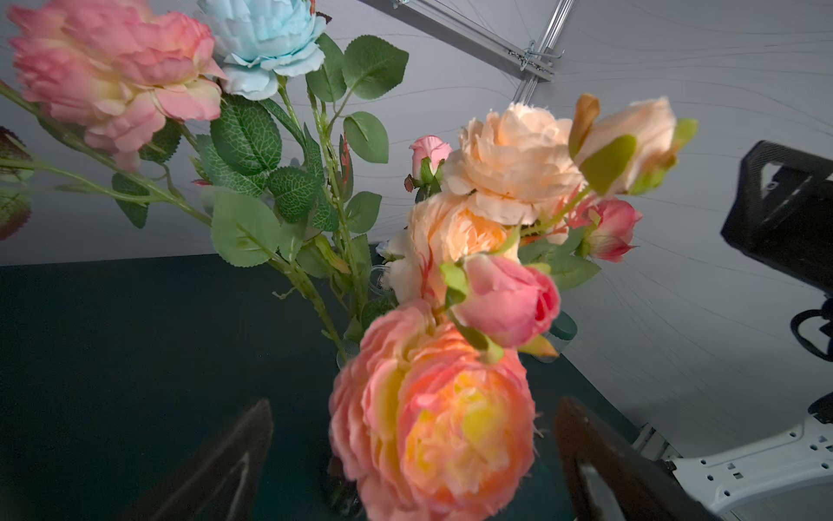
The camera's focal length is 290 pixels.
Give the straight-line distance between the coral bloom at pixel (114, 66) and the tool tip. 0.17 m
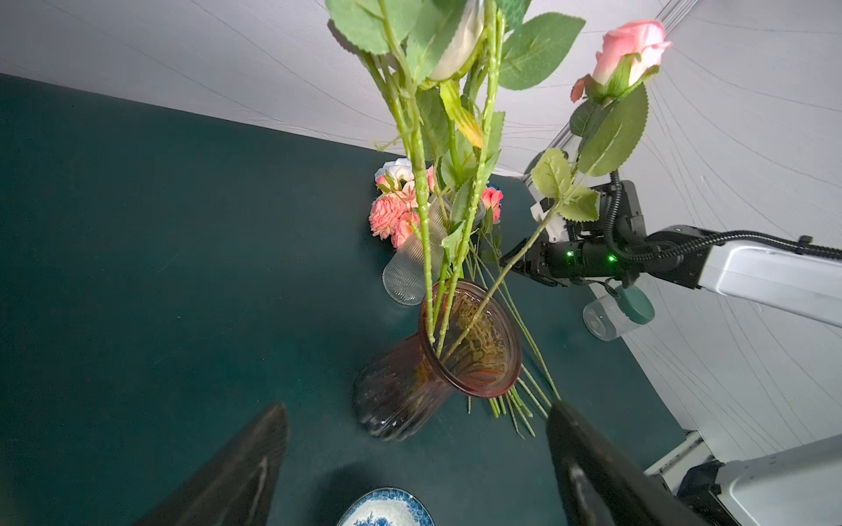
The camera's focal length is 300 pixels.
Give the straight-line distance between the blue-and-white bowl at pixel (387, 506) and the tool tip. 0.29 m
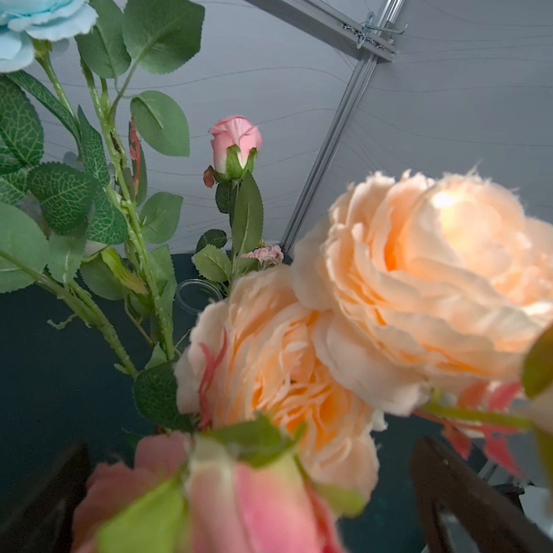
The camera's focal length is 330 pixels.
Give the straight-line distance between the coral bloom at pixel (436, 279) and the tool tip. 0.07 m
